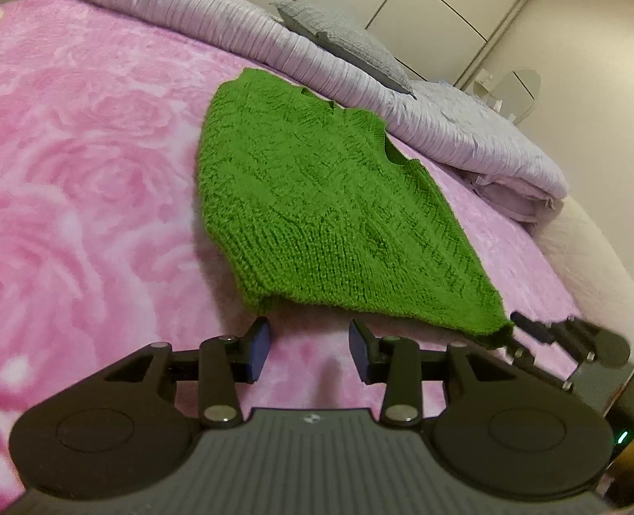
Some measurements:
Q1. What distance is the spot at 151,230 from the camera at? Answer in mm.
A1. 163 mm

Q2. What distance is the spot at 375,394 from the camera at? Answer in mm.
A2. 167 mm

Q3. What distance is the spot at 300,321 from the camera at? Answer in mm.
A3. 177 mm

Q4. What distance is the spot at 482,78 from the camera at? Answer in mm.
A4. 1515 mm

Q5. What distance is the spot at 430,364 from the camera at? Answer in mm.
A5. 94 mm

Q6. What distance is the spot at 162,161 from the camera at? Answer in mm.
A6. 213 mm

